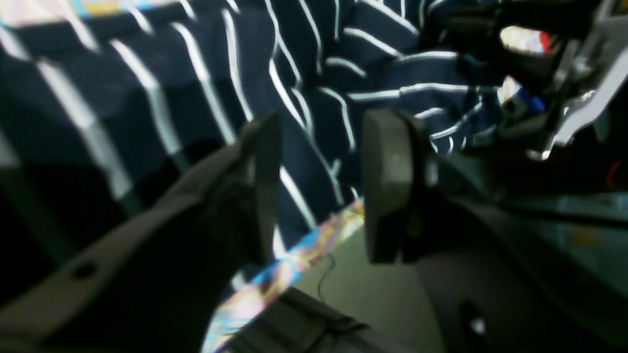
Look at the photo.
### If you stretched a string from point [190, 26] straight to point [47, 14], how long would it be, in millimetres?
63 millimetres

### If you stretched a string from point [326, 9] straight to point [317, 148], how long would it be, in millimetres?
103 millimetres

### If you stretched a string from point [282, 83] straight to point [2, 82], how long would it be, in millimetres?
141 millimetres

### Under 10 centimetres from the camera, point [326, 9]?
no

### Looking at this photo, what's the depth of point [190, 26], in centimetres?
20 centimetres

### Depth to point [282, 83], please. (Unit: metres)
0.24 metres

